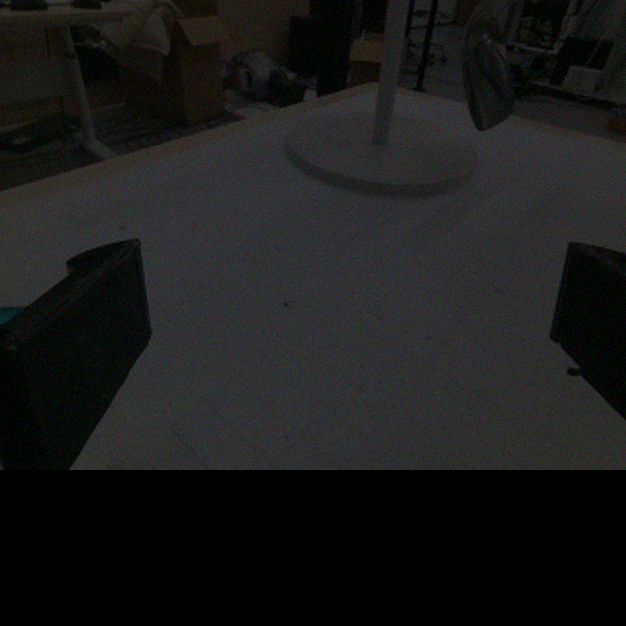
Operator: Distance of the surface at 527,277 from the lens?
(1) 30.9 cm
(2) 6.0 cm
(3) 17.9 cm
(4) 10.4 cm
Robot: 1
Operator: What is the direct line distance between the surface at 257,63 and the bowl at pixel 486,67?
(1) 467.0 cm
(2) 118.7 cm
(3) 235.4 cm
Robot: 3
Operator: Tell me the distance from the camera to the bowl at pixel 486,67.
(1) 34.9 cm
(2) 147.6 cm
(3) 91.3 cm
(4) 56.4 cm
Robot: 1
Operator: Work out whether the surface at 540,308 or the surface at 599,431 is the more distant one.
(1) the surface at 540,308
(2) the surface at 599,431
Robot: 1
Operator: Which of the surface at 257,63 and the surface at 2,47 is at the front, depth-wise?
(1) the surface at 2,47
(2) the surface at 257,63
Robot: 1
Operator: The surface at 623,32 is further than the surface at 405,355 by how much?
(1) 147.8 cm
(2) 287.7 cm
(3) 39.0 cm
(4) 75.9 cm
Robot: 2
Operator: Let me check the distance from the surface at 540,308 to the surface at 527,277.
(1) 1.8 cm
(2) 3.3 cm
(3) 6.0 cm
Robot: 2
